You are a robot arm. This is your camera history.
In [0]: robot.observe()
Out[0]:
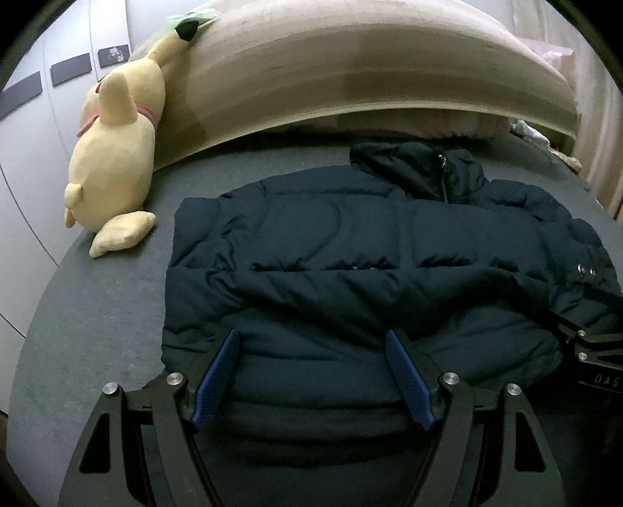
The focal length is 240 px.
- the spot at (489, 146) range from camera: 43 cm.
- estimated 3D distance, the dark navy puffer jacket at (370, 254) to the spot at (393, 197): 11 cm.
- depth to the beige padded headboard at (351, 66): 32 cm.
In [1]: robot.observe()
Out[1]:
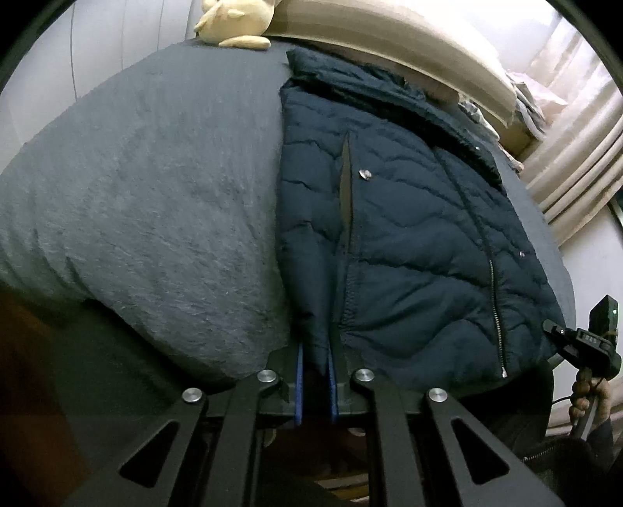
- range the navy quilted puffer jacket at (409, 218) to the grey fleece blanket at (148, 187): 20 cm.
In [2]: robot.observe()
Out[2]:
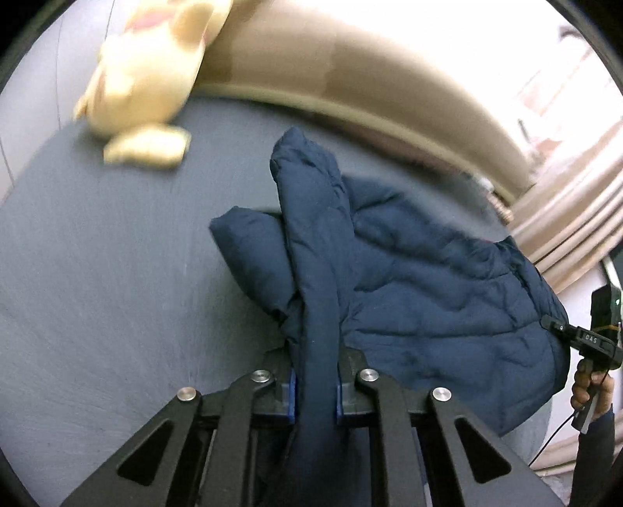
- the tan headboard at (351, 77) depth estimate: 36 cm.
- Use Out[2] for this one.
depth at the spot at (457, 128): 43 cm.
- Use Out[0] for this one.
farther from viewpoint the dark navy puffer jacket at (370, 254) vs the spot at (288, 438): The dark navy puffer jacket at (370, 254).
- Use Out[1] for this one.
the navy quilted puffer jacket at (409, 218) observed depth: 18 cm.
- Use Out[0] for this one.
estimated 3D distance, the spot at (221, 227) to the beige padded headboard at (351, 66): 39 cm.
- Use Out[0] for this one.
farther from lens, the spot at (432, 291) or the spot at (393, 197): The spot at (393, 197).
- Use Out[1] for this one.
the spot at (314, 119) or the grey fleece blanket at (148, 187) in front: The grey fleece blanket at (148, 187).
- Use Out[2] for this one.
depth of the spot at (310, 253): 12 cm.
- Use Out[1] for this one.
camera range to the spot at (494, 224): 24 cm.
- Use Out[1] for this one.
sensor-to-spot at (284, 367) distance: 8 cm.
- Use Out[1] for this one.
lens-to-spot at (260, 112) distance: 22 cm.
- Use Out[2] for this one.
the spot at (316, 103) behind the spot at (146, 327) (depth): 24 cm.
